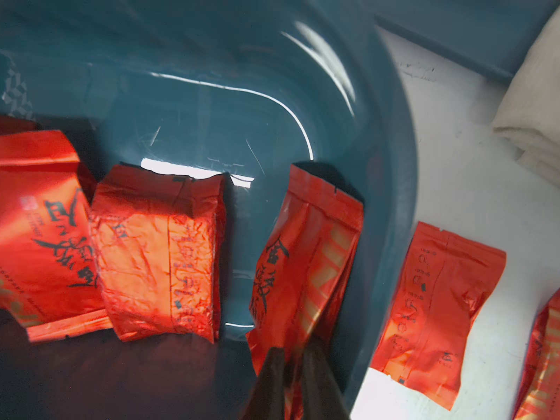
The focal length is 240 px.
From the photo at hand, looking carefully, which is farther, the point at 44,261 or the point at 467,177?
the point at 467,177

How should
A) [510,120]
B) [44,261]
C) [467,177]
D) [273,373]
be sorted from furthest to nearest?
1. [467,177]
2. [510,120]
3. [44,261]
4. [273,373]

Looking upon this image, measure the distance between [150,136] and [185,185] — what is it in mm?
34

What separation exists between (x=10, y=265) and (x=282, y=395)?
136 millimetres

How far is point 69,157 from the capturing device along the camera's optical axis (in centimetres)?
10.6

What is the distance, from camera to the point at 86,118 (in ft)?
0.41

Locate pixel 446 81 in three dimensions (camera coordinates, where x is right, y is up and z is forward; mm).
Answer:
(120, 87, 176)

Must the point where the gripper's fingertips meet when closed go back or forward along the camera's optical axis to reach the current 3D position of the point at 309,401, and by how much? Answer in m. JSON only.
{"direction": "back", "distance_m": 0.028}

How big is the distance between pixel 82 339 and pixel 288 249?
0.13 metres

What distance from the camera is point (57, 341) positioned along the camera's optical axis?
0.13 meters

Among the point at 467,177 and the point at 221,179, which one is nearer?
the point at 221,179

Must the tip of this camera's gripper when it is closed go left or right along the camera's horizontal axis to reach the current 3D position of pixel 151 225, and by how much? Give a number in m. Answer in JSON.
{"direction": "left", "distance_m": 0.063}

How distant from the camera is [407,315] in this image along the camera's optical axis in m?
0.15

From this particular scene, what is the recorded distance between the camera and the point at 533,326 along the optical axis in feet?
0.50

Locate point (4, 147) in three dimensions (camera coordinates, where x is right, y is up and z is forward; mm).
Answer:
(-125, 26, 103)

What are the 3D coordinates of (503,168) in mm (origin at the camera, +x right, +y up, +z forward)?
(150, 26, 164)

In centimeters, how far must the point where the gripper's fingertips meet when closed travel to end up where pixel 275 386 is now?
2.7

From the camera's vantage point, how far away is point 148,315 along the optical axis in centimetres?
12.4

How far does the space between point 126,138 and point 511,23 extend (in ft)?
0.85

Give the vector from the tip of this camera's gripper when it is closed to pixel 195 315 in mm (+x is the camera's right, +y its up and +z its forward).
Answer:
(-49, -1, 34)

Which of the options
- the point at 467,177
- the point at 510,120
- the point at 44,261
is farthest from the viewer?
the point at 467,177

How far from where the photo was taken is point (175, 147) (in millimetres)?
130

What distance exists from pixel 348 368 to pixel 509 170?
172mm

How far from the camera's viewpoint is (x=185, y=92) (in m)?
0.12

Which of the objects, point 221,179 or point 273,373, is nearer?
point 273,373

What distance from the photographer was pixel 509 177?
16.3 cm

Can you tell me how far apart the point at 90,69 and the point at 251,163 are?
0.09 meters
